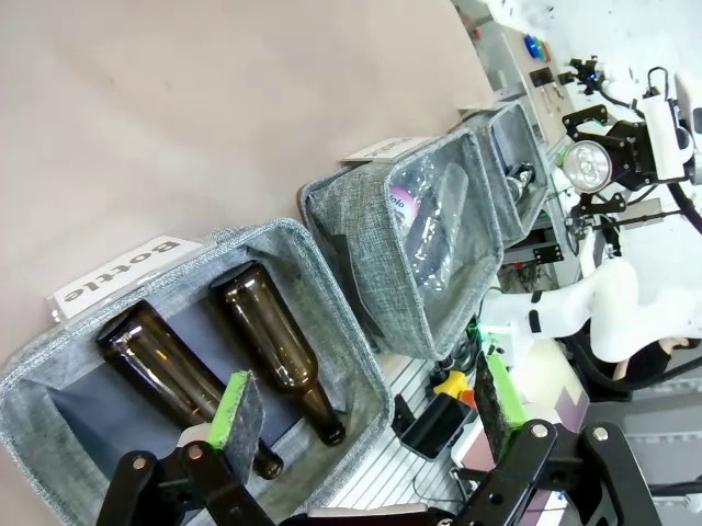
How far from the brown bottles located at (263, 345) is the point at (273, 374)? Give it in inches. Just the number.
1.2
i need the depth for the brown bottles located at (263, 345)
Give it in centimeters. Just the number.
33.3
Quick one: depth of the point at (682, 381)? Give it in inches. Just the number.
101.8
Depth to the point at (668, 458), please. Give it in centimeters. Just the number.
212.6
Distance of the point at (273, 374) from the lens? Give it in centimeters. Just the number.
34.2
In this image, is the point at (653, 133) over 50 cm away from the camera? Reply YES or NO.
NO
